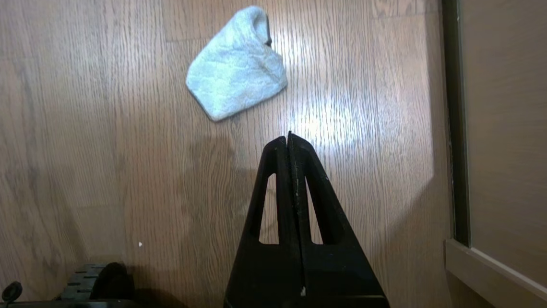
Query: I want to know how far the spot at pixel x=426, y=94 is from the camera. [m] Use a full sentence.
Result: By my estimate, the spot at pixel x=426, y=94 is 0.575 m from the camera.
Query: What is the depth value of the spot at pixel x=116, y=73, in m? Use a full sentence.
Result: The z-distance from the camera to the spot at pixel x=116, y=73 is 0.568 m.
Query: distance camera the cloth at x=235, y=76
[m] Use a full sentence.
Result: The camera is separated from the cloth at x=235, y=76 by 0.529 m.
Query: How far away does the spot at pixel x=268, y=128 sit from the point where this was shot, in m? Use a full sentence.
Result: The spot at pixel x=268, y=128 sits 0.574 m from the camera.
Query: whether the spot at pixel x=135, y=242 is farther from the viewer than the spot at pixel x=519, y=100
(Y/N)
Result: Y
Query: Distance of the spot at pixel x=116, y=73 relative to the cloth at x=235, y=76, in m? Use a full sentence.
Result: The cloth at x=235, y=76 and the spot at pixel x=116, y=73 sit about 0.234 m from each other.
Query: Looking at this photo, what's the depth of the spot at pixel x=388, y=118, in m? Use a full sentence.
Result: Seen from the camera, the spot at pixel x=388, y=118 lies at a depth of 0.574 m.
